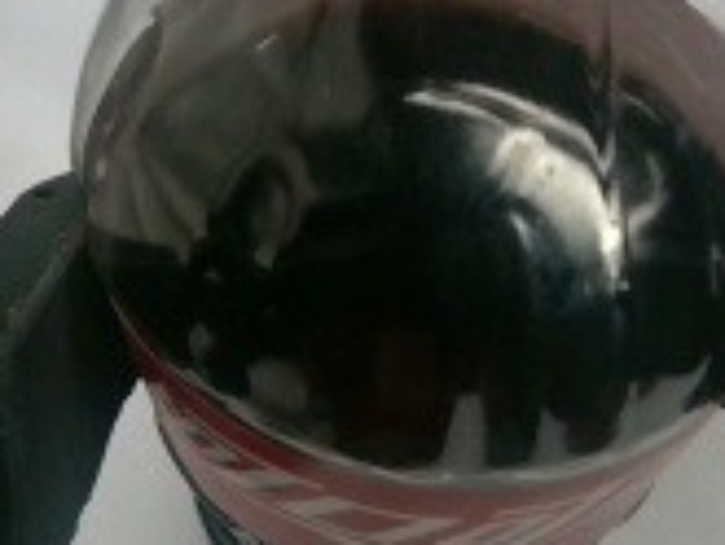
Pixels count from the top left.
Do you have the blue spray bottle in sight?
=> no
